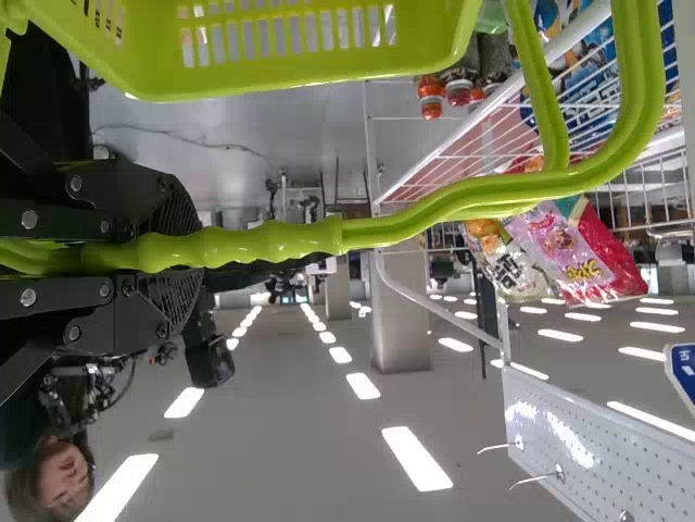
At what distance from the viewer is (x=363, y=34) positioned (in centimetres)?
29.7

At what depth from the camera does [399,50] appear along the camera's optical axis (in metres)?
0.29

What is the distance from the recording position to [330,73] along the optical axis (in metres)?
0.30

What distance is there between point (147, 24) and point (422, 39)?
186 millimetres

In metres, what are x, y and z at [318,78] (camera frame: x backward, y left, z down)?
(-0.304, 0.020, -0.127)

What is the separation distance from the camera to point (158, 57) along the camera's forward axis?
0.964 ft

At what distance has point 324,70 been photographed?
0.30 meters

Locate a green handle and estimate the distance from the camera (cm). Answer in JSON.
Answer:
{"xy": [281, 240], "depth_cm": 14.8}

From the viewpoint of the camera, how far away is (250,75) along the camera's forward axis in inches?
12.00

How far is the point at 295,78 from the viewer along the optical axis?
304 millimetres

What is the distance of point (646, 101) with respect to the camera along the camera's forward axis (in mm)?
131

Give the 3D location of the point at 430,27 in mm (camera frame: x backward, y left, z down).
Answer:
(-285, -56, -154)

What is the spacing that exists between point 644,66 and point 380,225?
0.10 metres
